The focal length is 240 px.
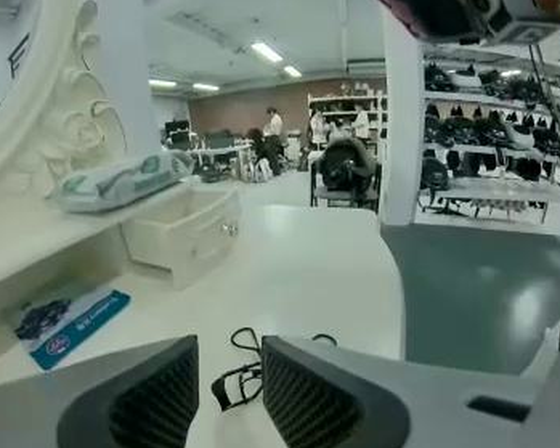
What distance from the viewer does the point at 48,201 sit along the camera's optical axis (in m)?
0.228

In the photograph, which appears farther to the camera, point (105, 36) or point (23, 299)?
point (105, 36)

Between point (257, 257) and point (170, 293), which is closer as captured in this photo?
point (170, 293)

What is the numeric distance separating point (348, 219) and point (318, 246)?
115 millimetres

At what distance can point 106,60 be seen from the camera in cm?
31.3

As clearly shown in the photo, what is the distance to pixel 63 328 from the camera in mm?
169

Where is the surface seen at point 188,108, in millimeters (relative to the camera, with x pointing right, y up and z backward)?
(-1830, 2438, -4472)

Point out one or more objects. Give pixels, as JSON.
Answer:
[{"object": "thin black metal eyelash curler", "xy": [228, 386]}]

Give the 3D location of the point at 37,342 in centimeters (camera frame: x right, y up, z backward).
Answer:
(-22.5, -11.9, -14.5)

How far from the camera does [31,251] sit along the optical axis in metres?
0.144

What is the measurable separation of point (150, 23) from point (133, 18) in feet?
9.387

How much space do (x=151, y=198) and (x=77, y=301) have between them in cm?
15.5

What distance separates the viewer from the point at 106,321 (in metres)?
0.191

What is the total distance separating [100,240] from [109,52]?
35.9 cm

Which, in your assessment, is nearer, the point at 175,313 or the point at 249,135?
the point at 175,313

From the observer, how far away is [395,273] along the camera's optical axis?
10.81 inches

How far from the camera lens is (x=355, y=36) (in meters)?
3.477

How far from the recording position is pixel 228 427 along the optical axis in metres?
0.122
